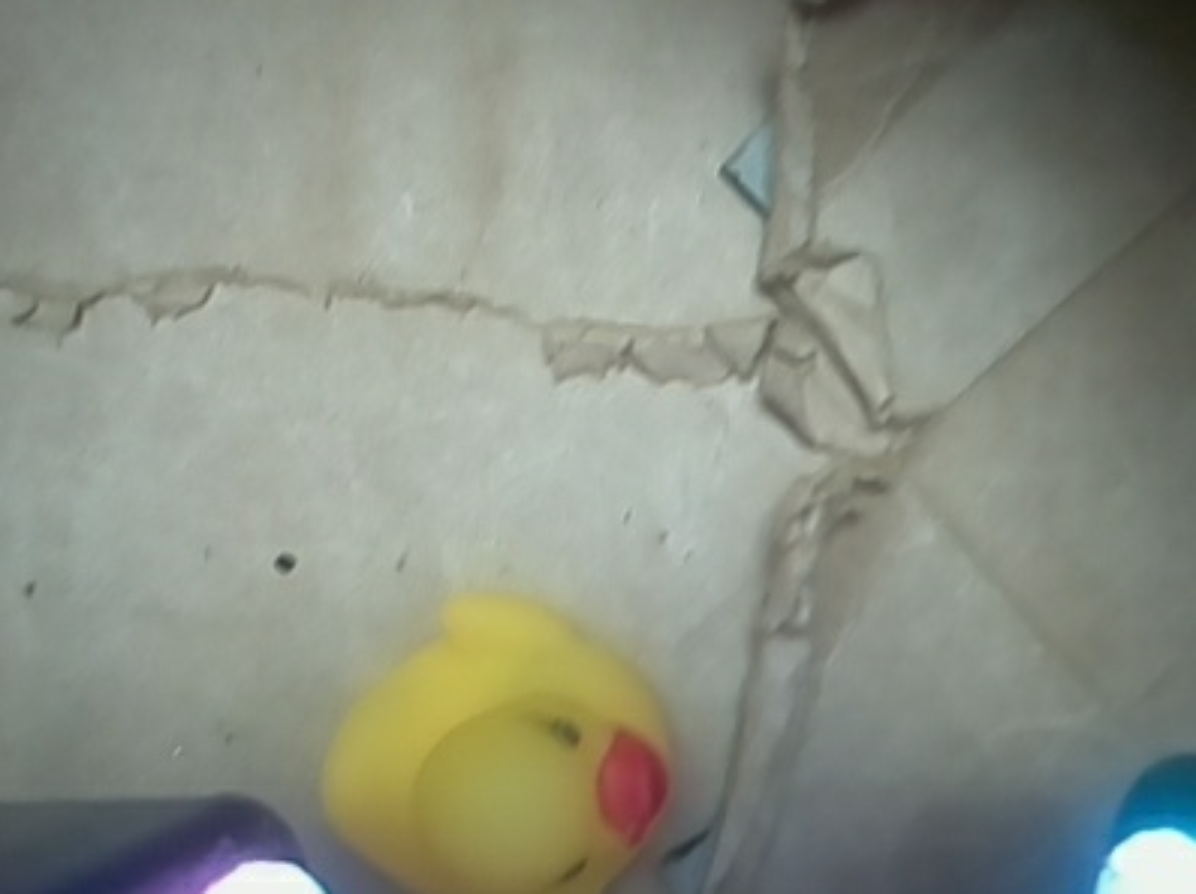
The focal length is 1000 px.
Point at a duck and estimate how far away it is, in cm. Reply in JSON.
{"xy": [495, 775], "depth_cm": 8.7}
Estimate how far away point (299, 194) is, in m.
0.111
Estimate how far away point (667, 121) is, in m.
0.114
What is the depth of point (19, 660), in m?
0.105
